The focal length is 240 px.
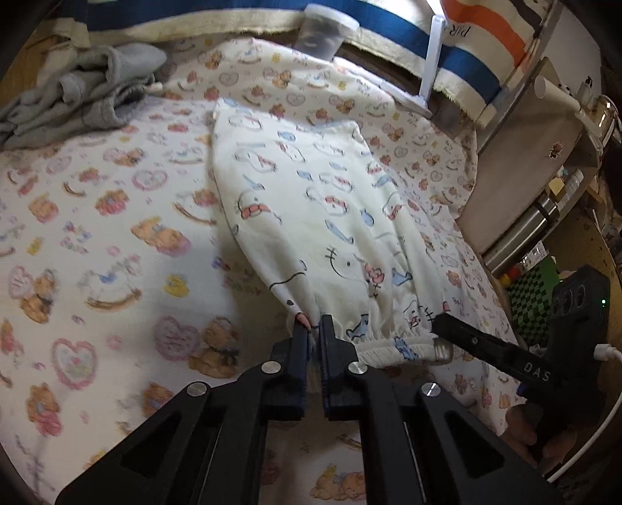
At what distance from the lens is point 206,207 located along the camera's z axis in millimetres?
188

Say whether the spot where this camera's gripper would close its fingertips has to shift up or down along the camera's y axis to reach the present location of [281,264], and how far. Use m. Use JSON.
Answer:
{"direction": "up", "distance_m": 0.031}

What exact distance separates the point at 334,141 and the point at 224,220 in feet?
0.925

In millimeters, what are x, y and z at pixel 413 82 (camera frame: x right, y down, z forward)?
(254, -436, 430)

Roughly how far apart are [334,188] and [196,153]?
166 mm

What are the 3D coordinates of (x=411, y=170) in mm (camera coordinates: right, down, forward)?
(247, -218, 521)

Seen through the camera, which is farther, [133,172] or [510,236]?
[510,236]

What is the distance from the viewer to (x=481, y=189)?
46.2 centimetres

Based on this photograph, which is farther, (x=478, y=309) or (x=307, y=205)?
(x=478, y=309)

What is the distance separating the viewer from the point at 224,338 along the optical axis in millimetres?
131

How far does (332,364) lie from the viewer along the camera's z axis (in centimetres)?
8.2

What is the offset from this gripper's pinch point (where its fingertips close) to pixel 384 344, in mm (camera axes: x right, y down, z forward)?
(51, 24, 20)

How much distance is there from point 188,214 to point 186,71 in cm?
34.3

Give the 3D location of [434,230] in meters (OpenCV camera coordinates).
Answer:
(0.218, -0.050, 0.379)

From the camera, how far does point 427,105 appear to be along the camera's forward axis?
0.416 metres

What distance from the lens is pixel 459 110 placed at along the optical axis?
1.252 ft

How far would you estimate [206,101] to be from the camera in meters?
0.341

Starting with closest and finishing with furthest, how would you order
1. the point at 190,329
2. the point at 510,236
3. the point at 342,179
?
1. the point at 190,329
2. the point at 342,179
3. the point at 510,236

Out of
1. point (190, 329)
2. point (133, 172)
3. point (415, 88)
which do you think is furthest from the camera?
point (415, 88)

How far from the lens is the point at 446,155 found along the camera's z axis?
18.98 inches

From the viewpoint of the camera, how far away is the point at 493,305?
1.117 feet

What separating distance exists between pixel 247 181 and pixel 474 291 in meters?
0.382

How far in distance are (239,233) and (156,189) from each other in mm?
102

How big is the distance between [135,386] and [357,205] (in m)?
0.261

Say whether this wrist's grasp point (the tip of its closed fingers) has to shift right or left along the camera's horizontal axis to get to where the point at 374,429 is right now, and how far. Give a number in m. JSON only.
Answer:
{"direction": "right", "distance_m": 0.017}

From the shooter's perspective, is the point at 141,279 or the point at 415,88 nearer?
the point at 141,279

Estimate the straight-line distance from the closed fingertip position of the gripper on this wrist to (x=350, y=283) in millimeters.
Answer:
51
